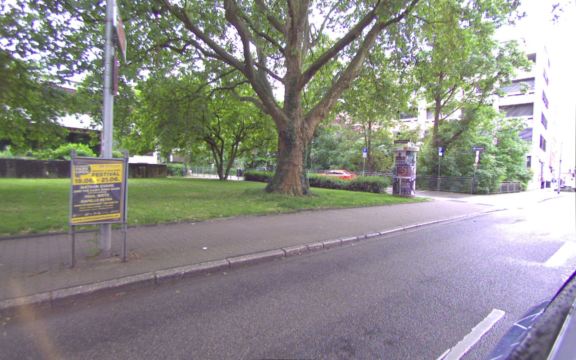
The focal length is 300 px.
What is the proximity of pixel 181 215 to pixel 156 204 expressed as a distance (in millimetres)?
2145

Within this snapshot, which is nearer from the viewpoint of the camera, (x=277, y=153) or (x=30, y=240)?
(x=30, y=240)

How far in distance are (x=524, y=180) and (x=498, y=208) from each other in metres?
24.2

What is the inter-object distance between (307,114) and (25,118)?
534 inches

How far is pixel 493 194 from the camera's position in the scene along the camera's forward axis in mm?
21577

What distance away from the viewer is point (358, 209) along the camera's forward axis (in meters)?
11.1

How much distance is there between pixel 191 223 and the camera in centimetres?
741

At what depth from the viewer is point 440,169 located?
82.0 ft

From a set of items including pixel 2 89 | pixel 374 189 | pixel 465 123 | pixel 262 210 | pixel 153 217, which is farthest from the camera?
pixel 465 123

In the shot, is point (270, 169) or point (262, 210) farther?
point (270, 169)

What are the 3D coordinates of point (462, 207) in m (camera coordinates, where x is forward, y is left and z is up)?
(13.62, -8.17, -1.36)

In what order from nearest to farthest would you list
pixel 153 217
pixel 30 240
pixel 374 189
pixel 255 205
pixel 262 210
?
pixel 30 240, pixel 153 217, pixel 262 210, pixel 255 205, pixel 374 189

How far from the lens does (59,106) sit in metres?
12.0

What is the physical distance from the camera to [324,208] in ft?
35.0

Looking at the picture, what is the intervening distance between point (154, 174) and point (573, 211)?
2780cm

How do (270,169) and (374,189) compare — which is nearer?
(270,169)

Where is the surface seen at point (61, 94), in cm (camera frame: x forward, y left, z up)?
(1107, 826, 294)

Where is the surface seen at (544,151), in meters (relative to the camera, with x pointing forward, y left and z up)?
(43.80, -38.36, 3.63)

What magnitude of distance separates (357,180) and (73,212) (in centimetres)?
1921

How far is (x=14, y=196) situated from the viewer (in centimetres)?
1000

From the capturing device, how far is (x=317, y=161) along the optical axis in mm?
38295

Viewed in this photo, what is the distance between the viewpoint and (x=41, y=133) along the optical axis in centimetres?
1285

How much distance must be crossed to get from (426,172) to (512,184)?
10736mm
